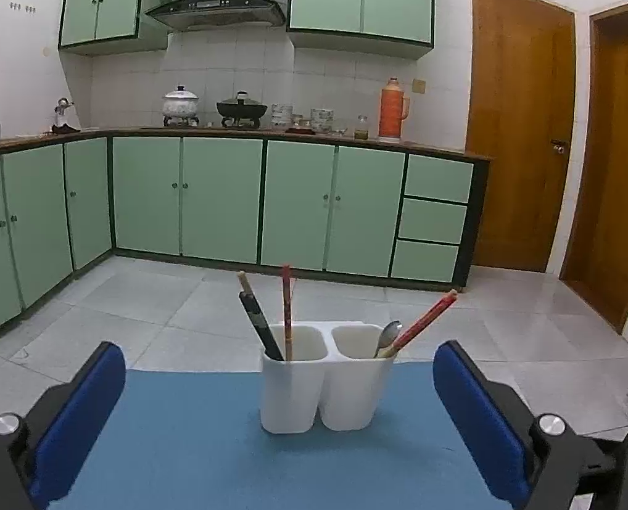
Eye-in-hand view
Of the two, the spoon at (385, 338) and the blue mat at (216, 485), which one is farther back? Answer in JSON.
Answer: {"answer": "spoon"}
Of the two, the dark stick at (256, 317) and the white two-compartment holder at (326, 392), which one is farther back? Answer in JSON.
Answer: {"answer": "white two-compartment holder"}
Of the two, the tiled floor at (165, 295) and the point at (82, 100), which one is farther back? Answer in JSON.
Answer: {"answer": "point at (82, 100)"}
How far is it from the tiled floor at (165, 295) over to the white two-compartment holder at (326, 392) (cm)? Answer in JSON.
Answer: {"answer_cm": 154.9}
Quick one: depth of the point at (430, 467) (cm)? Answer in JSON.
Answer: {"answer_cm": 38.6}
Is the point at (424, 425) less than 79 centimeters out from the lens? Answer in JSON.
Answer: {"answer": true}
